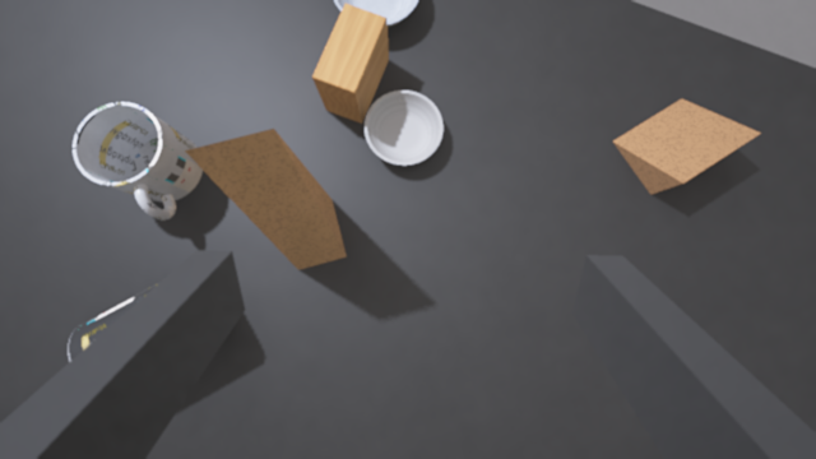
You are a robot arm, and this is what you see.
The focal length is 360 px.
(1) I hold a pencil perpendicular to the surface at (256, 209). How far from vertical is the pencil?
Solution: 70°.
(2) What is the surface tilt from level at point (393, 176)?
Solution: 0°.
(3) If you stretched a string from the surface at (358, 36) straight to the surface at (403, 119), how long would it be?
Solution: 9.5 cm.
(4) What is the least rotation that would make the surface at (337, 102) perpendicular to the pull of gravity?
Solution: 90°.
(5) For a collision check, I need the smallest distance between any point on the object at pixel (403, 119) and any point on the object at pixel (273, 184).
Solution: 6.6 cm.
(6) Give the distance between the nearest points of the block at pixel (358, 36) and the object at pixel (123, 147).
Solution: 14.6 cm.
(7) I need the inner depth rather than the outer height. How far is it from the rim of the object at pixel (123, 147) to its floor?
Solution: 6.9 cm.
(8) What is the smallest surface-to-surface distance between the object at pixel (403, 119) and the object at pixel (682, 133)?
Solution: 20.0 cm.
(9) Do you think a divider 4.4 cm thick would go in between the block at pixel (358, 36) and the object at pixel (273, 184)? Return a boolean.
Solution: True
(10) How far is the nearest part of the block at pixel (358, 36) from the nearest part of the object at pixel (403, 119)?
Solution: 0.6 cm.
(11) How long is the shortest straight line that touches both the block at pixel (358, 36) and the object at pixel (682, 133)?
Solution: 27.7 cm.
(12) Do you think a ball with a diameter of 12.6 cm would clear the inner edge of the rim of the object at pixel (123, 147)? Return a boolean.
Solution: False
